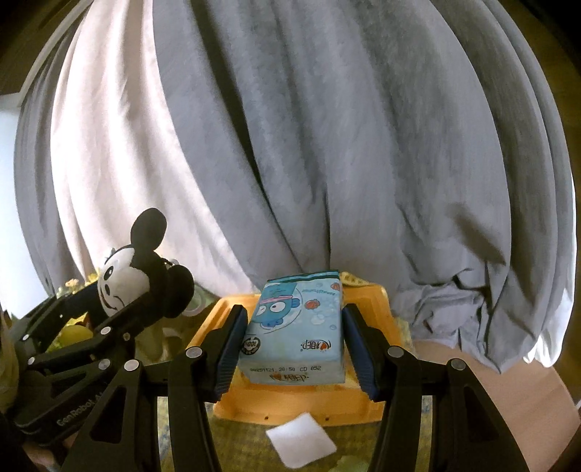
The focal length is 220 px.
Need depth of the spot at x=208, y=144 from the camera. Use metres. Tell me briefly. -> Roughly 0.300 meters from the viewpoint.
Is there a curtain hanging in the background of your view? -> Yes, there is.
What's the camera's distance to the spot at x=398, y=238? Use metres. Tell me briefly. -> About 0.349 meters.
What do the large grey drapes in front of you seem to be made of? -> Fabric
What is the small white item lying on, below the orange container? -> The table surface
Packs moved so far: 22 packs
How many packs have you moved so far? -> 22 packs
What's the depth of the blue tissue pack at x=294, y=327 in this frame? Use metres. Tell me briefly. -> It's about 0.108 meters away.
